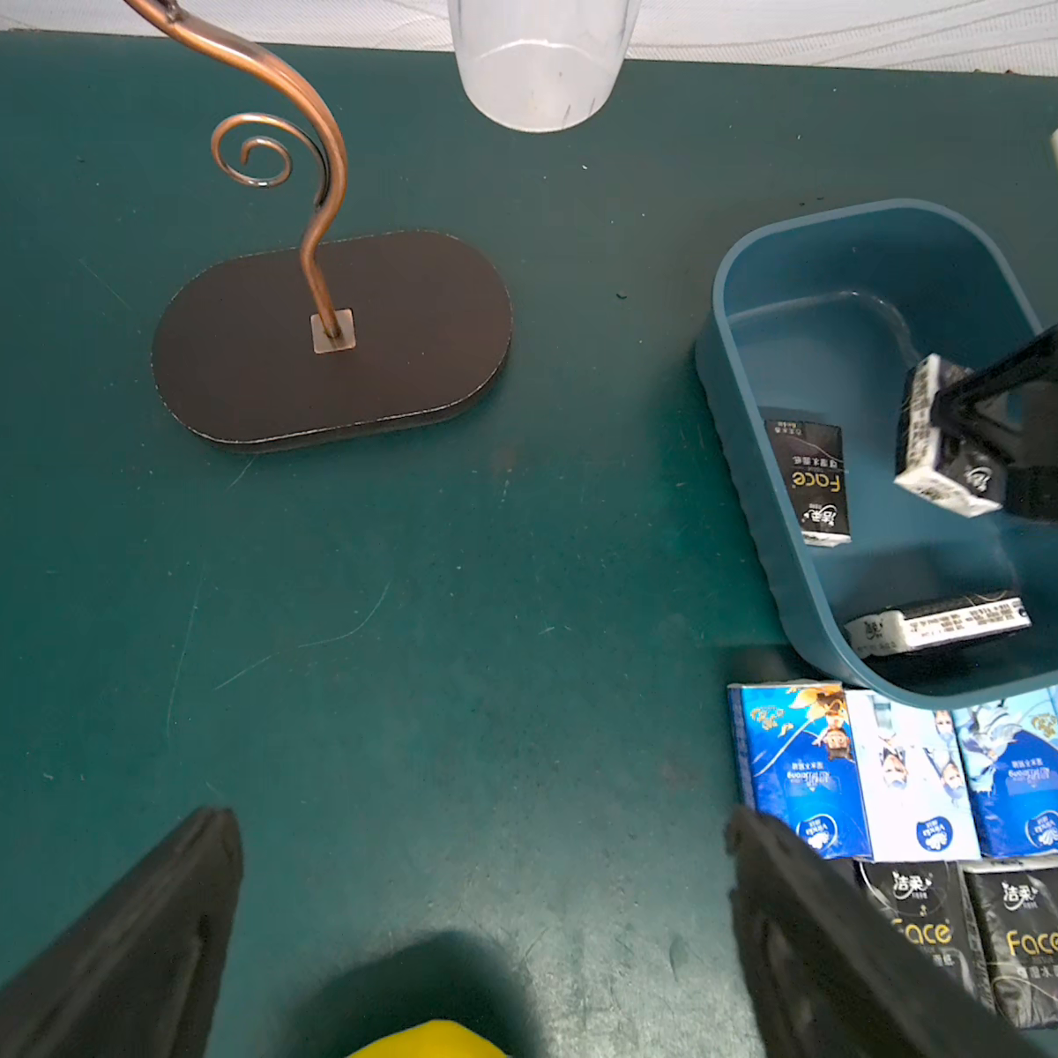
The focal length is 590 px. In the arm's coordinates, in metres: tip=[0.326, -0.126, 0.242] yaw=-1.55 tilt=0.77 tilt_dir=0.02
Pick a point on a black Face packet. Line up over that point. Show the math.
Black Face packet: at (919, 894)
Where the gripper would land: (483, 751)
Offset right in the picture ≈ 0.201 m
Offset up in the picture ≈ -0.057 m
Picture right, in the arm's axes = (cos(yaw), sin(yaw)) = (cos(-1.55), sin(-1.55)) = (0.021, -1.000)
Picture up, in the arm's axes = (-sin(yaw), cos(yaw)) = (1.000, 0.021)
Move = offset right · picture right + offset up · picture up = 0.201 · (0.021, -1.000) + (-0.057) · (1.000, 0.021) = (-0.053, -0.202) m
New position = tip + move = (0.326, -0.126) + (-0.053, -0.202) = (0.273, -0.328) m
Distance to move = √((-0.053)² + (-0.202)²) = 0.209 m
Lined up to begin with (within 0.02 m)? 0.209 ≥ 0.02, so no
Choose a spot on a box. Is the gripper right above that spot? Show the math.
Box: at (801, 784)
Where the gripper would land: (483, 751)
Offset right in the picture ≈ 0.152 m
Offset up in the picture ≈ -0.012 m
Picture right, in the arm's axes = (cos(yaw), sin(yaw)) = (cos(-1.55), sin(-1.55)) = (0.021, -1.000)
Picture up, in the arm's axes = (-sin(yaw), cos(yaw)) = (1.000, 0.021)
Move = offset right · picture right + offset up · picture up = 0.152 · (0.021, -1.000) + (-0.012) · (1.000, 0.021) = (-0.009, -0.152) m
New position = tip + move = (0.326, -0.126) + (-0.009, -0.152) = (0.317, -0.278) m
Distance to move = √((-0.009)² + (-0.152)²) = 0.152 m
Lined up (within 0.02 m)? 0.152 ≥ 0.02, so no
